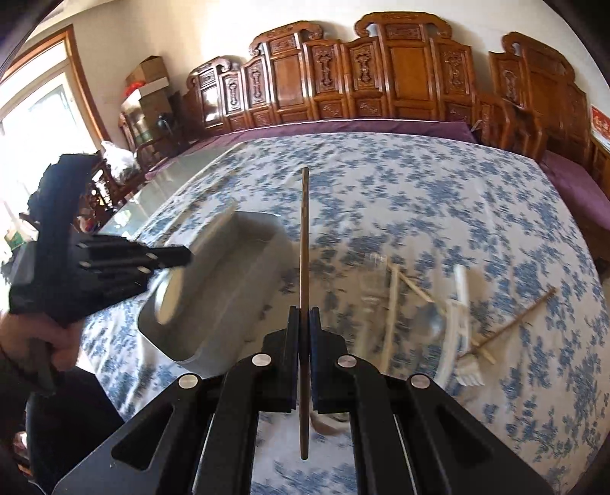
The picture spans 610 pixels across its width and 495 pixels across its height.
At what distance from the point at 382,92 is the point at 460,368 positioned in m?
1.259

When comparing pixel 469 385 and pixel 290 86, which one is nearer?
pixel 469 385

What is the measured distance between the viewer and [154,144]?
141.8cm

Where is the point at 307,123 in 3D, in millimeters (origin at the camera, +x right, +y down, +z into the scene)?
(20, -741, 1157)

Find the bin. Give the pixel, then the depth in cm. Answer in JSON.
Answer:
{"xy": [214, 331], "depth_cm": 19.0}

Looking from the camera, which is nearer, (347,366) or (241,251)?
(347,366)

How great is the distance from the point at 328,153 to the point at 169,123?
5.384ft

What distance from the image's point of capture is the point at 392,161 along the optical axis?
437 millimetres

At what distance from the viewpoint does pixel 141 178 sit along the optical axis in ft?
4.783

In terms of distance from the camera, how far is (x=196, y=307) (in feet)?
0.928

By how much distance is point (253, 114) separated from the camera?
1344mm

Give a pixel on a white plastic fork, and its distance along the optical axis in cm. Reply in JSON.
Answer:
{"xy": [464, 300], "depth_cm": 20.2}

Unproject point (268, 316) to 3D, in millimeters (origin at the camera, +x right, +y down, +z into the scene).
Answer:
(-39, 67, 253)

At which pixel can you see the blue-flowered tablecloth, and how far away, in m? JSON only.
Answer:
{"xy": [419, 190], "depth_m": 0.351}

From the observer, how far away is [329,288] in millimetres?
262

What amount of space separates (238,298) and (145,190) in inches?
33.00

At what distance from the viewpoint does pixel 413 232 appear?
0.291m

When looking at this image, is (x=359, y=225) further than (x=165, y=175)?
No

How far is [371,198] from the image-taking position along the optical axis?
357 millimetres

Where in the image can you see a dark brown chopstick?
(304,236)

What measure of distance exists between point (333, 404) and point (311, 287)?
0.670ft
